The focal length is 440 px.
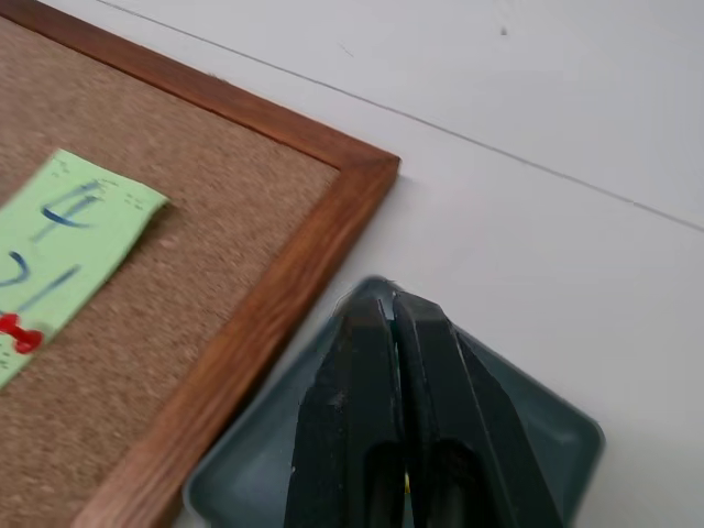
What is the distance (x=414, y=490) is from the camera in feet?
0.21

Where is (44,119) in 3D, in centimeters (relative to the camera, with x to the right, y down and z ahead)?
(-12.6, -6.1, 17.8)

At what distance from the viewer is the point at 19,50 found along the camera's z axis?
19.8 cm

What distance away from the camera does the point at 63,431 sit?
120 millimetres

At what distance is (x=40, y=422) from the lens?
12.1 cm

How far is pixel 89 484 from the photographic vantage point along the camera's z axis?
114 mm

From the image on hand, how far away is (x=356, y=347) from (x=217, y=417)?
0.222 ft

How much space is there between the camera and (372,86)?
8.84 inches

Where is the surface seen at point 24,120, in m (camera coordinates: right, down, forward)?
(-0.133, -0.060, 0.177)

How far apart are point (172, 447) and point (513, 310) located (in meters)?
0.12

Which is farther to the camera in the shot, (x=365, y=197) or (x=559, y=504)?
(x=365, y=197)

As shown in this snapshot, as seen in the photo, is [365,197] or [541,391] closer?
[541,391]

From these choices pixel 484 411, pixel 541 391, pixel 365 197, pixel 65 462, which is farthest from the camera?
pixel 365 197

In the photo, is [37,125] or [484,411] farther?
[37,125]

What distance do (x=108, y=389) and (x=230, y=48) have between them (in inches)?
7.32

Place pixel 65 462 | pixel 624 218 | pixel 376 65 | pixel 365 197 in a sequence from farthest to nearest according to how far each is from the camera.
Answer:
pixel 376 65 > pixel 624 218 > pixel 365 197 > pixel 65 462

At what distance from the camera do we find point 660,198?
0.20 meters

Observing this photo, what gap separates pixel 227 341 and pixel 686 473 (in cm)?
15.2

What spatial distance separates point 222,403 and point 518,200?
0.483ft

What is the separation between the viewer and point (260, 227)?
16.0 cm

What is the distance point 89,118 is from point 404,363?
17.7 centimetres

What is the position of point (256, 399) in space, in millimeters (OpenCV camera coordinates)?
(-27, 40, 128)

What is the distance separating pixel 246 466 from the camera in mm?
124
